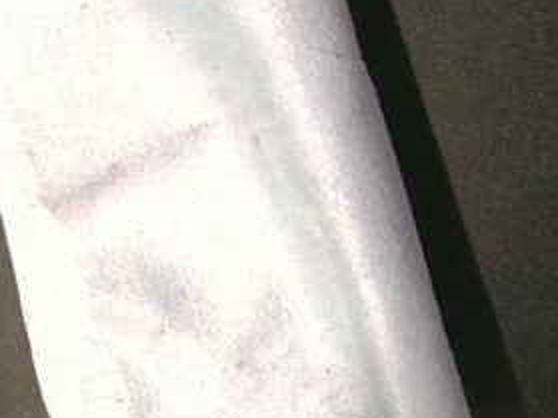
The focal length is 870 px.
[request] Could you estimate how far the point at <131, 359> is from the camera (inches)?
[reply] Approximately 5.6 in
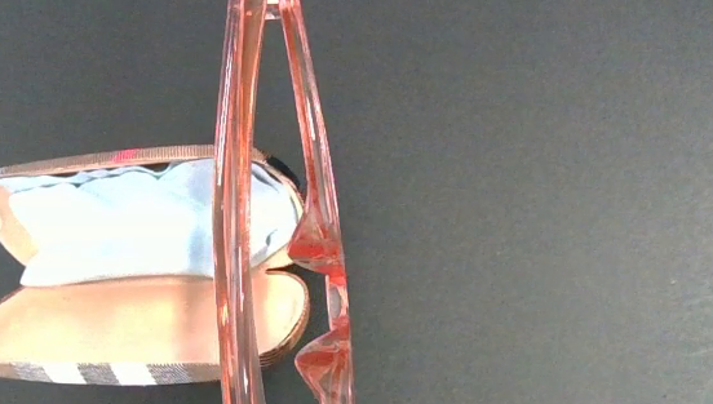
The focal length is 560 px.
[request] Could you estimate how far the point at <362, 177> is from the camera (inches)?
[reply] Approximately 10.1 in
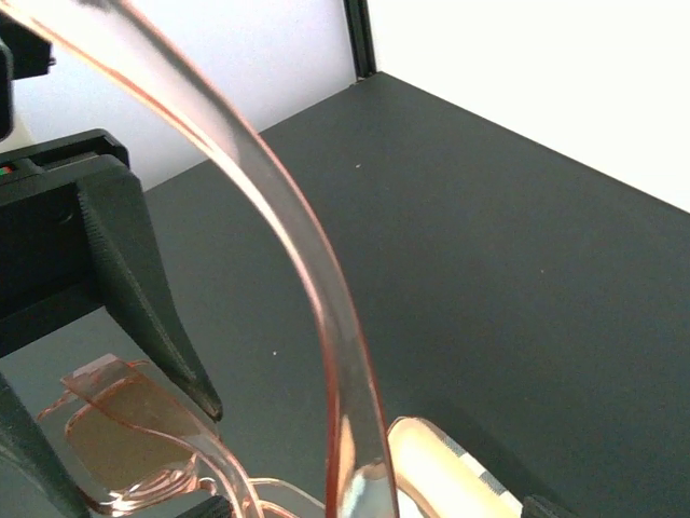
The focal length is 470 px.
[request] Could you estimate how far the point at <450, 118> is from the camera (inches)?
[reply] Approximately 26.4 in
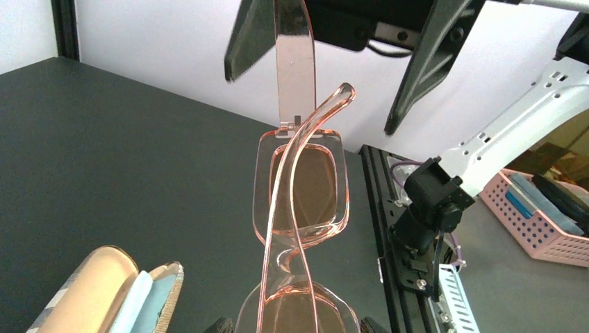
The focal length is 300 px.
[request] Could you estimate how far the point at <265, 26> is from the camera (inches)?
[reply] Approximately 5.7 in
